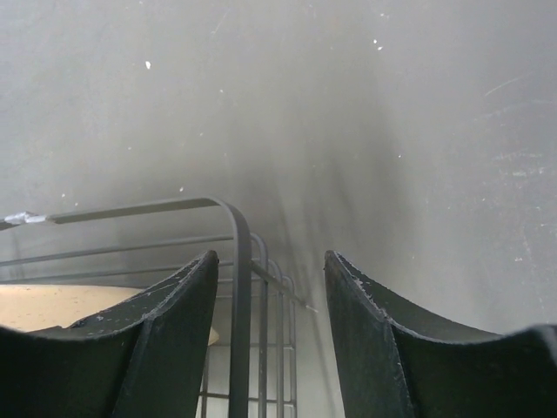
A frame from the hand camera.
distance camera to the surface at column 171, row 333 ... 0.08 m
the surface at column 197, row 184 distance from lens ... 0.26 m
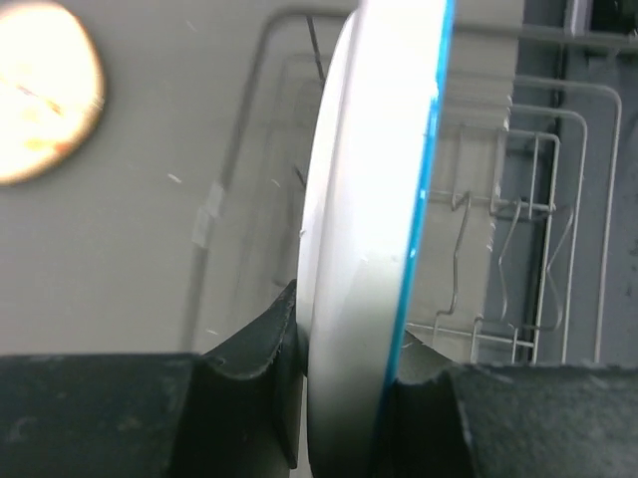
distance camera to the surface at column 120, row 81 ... 0.42 m
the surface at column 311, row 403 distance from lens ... 0.07 m
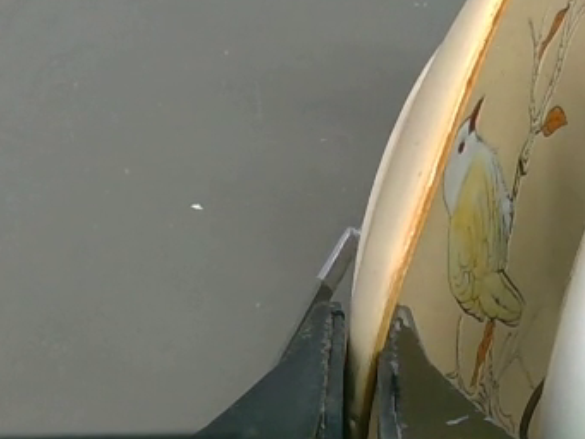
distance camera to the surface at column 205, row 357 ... 0.33 m
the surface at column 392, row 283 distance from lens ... 0.11 m
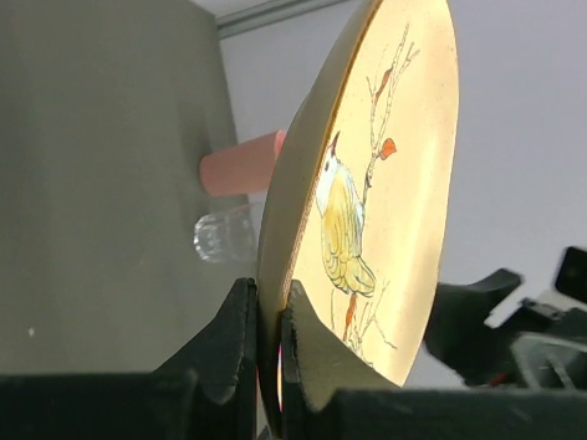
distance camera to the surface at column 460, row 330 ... 0.39 m
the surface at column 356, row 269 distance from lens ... 0.21 m
